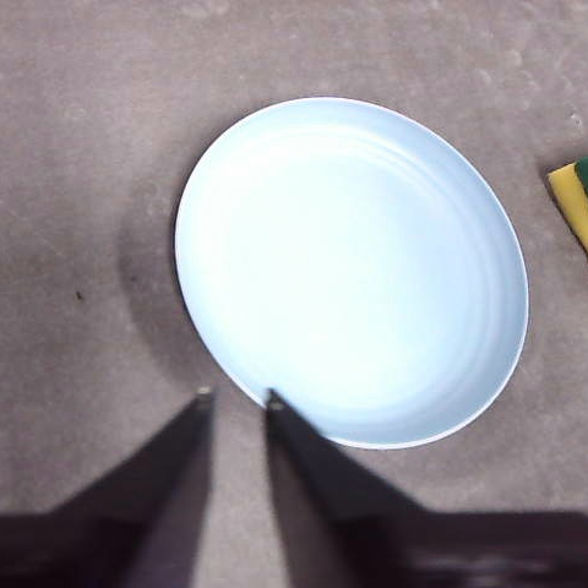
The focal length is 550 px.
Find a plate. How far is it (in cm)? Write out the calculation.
Location: (350, 263)
Opposite edges: (185, 189), (520, 351)
Apparent span = sqrt((520 - 185)^2 + (351 - 189)^2) = 372 px
Physical span ≈ 21.0 cm
Distance = focal length * physical span / apparent span = 550 * 21.0 / 372 = 31.0 cm
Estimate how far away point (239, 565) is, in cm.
26.5
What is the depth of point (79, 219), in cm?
30.4
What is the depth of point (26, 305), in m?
0.282
